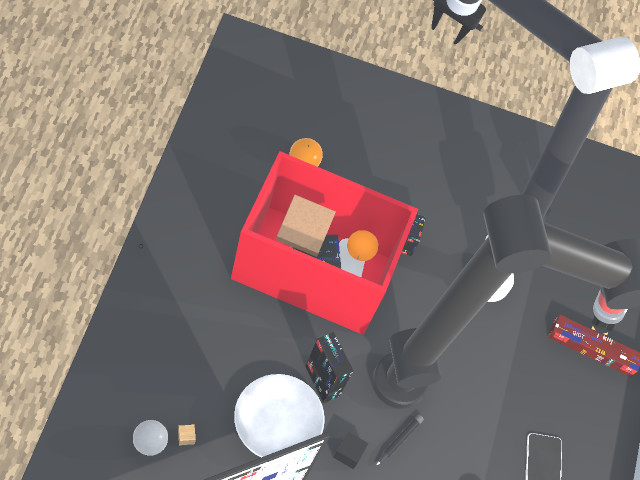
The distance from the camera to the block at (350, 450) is 2.23m.
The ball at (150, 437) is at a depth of 2.15m.
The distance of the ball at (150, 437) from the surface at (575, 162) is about 1.18m.
